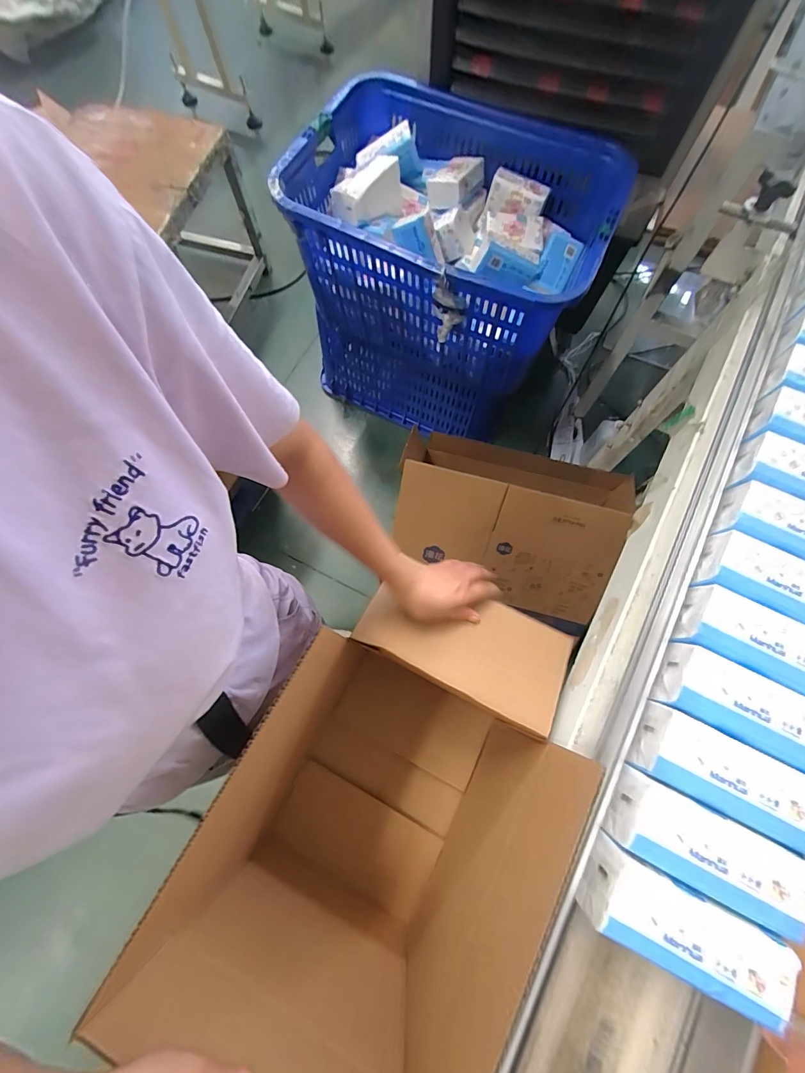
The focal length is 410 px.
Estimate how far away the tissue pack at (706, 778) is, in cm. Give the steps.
Edges: (637, 730), (804, 817)
Real size ≈ 16.5 cm
Size in pixels = sqrt((804 - 637)^2 + (817 - 730)^2) = 188 px
Depth = focal length * real size / size in pixels = 410 * 16.5 / 188 = 36.0 cm
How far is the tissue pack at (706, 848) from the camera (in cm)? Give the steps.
Edges: (611, 800), (804, 908)
Real size ≈ 18.6 cm
Size in pixels = sqrt((804 - 611)^2 + (908 - 800)^2) = 221 px
Depth = focal length * real size / size in pixels = 410 * 18.6 / 221 = 34.5 cm
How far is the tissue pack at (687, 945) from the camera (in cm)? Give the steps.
Edges: (584, 872), (793, 1002)
Real size ≈ 19.9 cm
Size in pixels = sqrt((793 - 584)^2 + (1002 - 872)^2) = 246 px
Depth = focal length * real size / size in pixels = 410 * 19.9 / 246 = 33.2 cm
